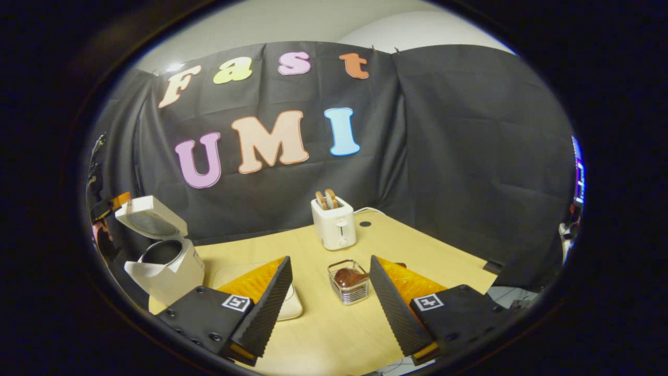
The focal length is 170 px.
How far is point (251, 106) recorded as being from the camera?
25.72 inches

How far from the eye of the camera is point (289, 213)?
0.860 m

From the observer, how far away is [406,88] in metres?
0.840

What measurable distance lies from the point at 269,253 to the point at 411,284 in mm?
606

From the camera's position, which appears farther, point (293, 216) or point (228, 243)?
point (293, 216)

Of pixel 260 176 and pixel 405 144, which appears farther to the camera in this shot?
pixel 405 144

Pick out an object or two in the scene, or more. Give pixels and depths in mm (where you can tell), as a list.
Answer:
- wire chopstick holder [348, 292]
- white rice cooker [167, 269]
- wooden table [417, 256]: 473 mm
- white toaster [334, 227]: 541 mm

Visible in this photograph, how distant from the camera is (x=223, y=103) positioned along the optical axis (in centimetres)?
58.6

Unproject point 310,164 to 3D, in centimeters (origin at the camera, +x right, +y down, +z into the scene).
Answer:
(-12.2, -16.8, 83.6)

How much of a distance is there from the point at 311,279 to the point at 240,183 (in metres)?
0.605

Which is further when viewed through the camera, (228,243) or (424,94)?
(424,94)

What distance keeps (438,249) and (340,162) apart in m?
0.673

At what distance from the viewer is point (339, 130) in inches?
33.42

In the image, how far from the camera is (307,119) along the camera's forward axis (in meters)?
0.783

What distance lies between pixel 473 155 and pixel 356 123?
0.703m

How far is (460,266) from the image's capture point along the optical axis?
367mm

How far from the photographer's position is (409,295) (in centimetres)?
7.6

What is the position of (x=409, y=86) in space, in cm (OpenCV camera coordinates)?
(50.8, -82.1, 81.8)
